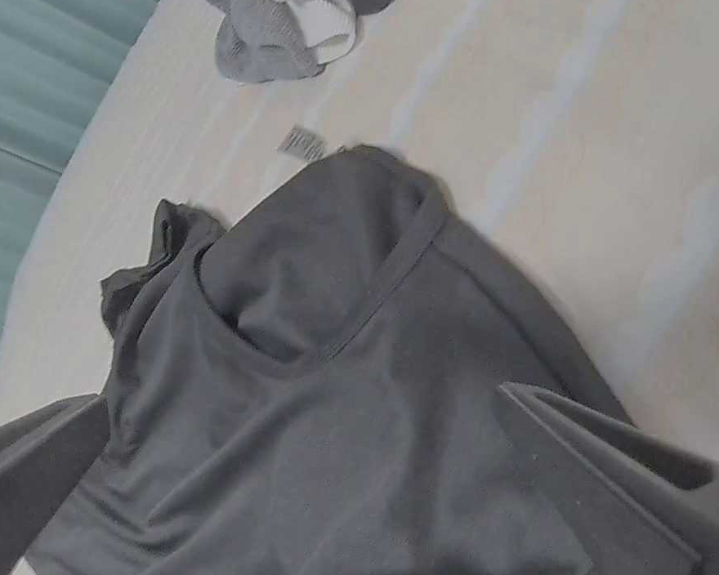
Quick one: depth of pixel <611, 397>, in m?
0.130
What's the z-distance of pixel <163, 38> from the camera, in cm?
68.9
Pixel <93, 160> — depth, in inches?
31.0
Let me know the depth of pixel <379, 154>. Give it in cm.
21.5
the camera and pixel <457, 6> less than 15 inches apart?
yes
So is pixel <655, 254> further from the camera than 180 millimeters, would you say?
no
